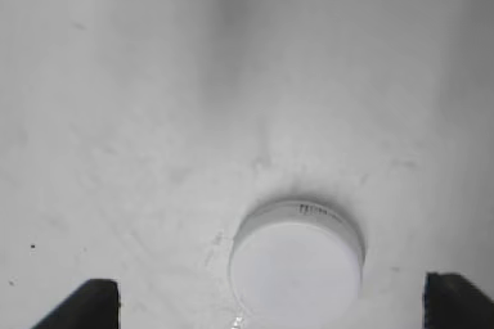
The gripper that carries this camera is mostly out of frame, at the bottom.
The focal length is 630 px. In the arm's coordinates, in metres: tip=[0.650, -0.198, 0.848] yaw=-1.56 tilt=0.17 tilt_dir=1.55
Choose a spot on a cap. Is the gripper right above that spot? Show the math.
Cap: at (269, 287)
Spot straight below the gripper: (307, 187)
Offset right in the picture ≈ -0.009 m
Offset up in the picture ≈ -0.028 m
Picture right, in the arm's axes = (cos(yaw), sin(yaw)) = (cos(-1.56), sin(-1.56)) = (0.011, -1.000)
Picture up, in the arm's axes = (-sin(yaw), cos(yaw)) = (1.000, 0.011)
Move = offset right × picture right + offset up × picture up = -0.009 × (0.011, -1.000) + (-0.028) × (1.000, 0.011) = (-0.028, 0.009) m
New position = tip + move = (0.650, -0.198) + (-0.028, 0.009) = (0.622, -0.189) m
Length of the move = √((-0.028)² + 0.009²) = 0.029 m
Lined up (within 0.02 m)? 0.029 ≥ 0.02, so no
